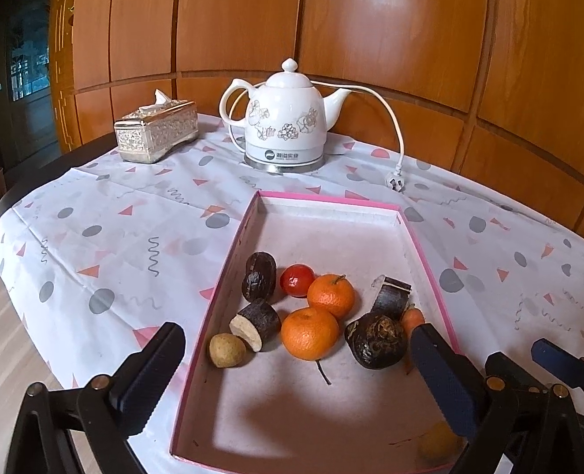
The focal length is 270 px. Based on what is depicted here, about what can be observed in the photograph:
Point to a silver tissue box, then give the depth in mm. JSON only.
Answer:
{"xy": [156, 130], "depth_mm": 459}

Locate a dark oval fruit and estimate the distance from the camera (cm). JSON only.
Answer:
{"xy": [259, 275], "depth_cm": 20.6}

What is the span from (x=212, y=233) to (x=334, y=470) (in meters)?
0.268

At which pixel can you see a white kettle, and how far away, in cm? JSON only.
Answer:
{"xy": [286, 122], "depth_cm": 40.5}

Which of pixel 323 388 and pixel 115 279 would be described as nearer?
pixel 323 388

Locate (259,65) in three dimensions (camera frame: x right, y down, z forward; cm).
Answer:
(-7.6, -39.9, 53.5)

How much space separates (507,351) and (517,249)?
0.239m

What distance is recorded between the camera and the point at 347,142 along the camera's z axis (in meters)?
0.522

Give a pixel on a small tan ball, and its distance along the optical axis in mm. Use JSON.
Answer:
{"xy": [226, 349], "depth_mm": 166}

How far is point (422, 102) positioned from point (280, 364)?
529 millimetres

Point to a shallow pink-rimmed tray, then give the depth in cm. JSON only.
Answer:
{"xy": [330, 201], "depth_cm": 33.4}

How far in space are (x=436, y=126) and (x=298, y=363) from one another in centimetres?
51.3

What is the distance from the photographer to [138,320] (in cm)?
19.9

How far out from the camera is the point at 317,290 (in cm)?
20.5

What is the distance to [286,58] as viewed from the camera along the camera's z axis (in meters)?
0.504

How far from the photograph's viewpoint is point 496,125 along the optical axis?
0.402 m

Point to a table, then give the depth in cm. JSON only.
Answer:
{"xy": [132, 219], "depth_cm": 32.3}

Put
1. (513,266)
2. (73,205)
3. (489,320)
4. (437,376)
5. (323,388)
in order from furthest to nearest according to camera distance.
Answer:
(73,205)
(513,266)
(489,320)
(323,388)
(437,376)

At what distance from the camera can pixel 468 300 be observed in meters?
0.232

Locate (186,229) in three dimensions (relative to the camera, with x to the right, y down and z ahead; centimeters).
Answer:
(-12.8, -1.0, 31.2)

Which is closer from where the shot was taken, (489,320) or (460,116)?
(489,320)

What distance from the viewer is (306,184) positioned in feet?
1.363

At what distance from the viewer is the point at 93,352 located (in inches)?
6.62
